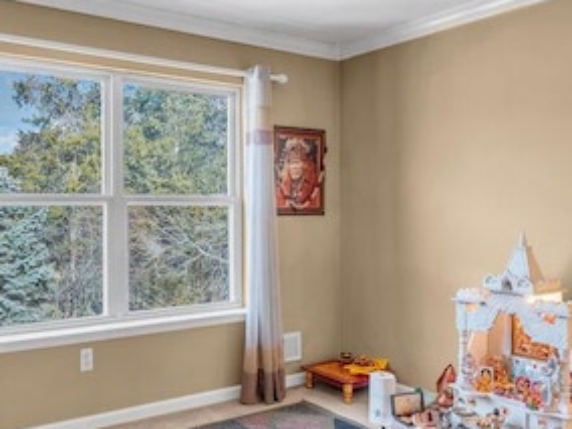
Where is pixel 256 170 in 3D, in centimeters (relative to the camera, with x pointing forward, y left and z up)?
(408, 21, 29)

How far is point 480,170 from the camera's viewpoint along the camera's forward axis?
12.9 feet

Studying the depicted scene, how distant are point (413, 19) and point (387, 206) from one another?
1228mm

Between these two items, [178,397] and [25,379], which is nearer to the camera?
[25,379]

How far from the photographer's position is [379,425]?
12.0 ft

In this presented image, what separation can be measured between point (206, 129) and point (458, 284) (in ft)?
6.10

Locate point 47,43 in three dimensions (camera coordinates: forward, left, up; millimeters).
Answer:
(3274, 1309, 937)

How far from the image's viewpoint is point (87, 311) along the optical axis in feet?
11.7

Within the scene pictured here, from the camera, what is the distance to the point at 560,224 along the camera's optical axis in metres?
3.59

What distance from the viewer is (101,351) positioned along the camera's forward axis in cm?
351

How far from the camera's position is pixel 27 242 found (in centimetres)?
331

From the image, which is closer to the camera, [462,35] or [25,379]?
[25,379]

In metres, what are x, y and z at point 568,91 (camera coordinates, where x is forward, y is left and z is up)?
(3.55, -1.45, 0.64)

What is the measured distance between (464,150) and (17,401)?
298 cm

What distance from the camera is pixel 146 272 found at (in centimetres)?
381

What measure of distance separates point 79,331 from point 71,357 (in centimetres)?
15

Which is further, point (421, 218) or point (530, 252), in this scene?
point (421, 218)

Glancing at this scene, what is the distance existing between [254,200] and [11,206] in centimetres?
153

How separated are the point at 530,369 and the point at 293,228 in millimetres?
1739

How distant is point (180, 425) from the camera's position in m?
3.58

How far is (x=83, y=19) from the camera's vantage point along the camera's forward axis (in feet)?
11.2
